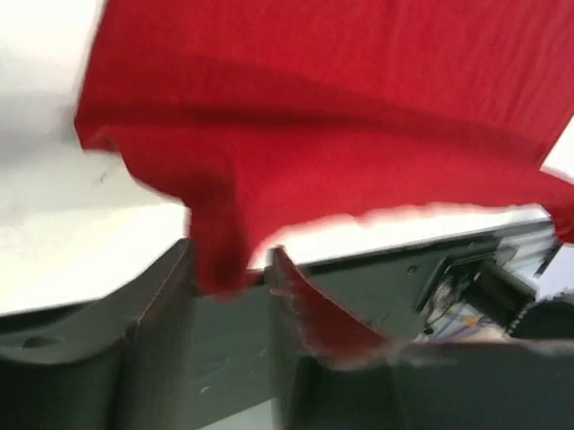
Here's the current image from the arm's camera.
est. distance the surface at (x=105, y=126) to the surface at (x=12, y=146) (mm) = 33
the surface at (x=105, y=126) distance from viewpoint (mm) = 174
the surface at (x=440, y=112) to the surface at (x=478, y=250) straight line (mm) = 260
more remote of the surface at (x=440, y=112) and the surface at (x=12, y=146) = surface at (x=440, y=112)
